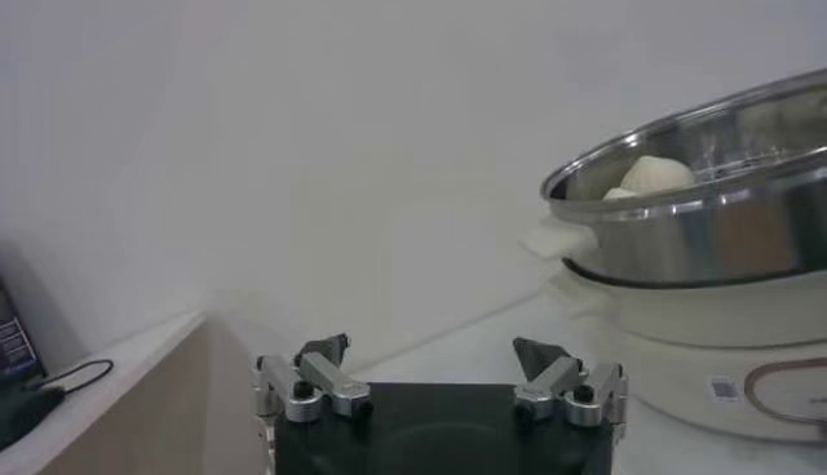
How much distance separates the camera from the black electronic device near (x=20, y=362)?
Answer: ~63.5 centimeters
